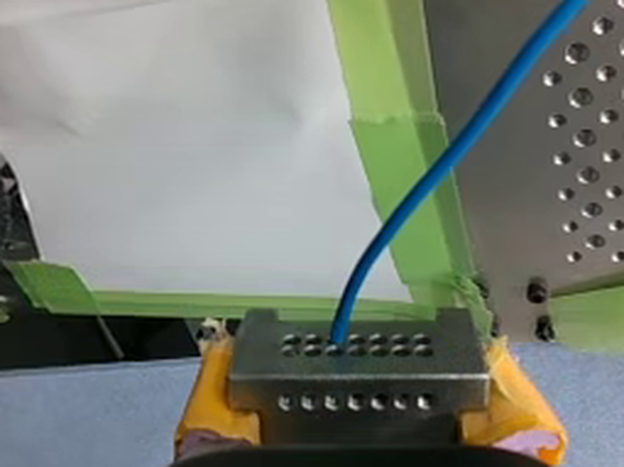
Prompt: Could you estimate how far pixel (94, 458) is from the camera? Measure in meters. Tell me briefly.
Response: 0.535 m, roughly.

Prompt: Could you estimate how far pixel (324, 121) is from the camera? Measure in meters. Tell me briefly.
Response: 0.347 m, roughly.

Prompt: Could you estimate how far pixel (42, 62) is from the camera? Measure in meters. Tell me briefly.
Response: 0.402 m, roughly.

